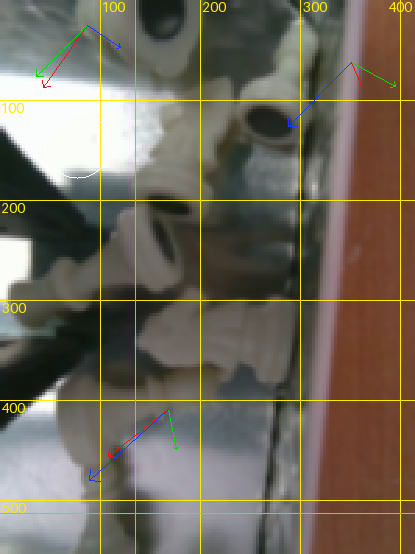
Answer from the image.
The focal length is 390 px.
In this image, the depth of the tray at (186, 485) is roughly 9.1 cm.
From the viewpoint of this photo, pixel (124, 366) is 9.5 cm away.
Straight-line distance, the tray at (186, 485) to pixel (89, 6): 11.2 cm.
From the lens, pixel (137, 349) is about 9.4 cm away.
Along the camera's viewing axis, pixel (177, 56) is 7.7 cm out.
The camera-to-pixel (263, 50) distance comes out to 9.2 cm.
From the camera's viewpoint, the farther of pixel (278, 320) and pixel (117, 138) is pixel (117, 138).
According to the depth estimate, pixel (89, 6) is 8.7 cm from the camera.
